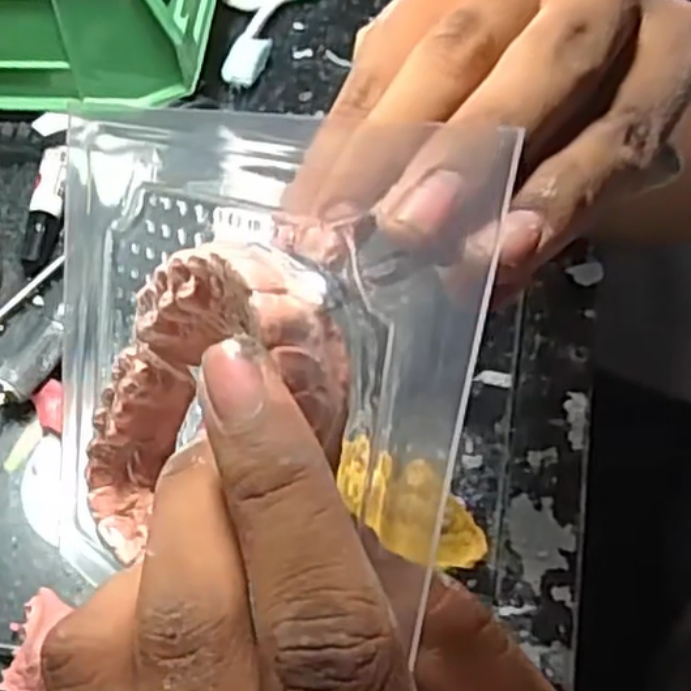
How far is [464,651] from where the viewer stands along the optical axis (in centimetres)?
15.6

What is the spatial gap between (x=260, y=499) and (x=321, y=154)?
122 mm

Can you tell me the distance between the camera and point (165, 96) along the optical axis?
400 mm

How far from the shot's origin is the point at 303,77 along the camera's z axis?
18.53 inches

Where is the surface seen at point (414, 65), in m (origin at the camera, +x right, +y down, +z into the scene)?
(0.013, -0.061, 0.203)

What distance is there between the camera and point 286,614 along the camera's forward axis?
0.120 m

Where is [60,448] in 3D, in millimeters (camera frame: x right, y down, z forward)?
(-122, 44, 343)

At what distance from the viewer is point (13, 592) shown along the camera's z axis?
0.311 meters

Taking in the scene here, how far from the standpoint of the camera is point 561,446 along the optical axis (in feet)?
1.284

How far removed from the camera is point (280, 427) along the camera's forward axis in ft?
0.435

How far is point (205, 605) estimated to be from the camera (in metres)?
0.127

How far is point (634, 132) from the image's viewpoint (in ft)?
0.674

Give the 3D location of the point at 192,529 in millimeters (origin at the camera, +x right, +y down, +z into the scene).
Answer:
(-26, 31, 139)

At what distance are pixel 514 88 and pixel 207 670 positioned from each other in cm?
13.0
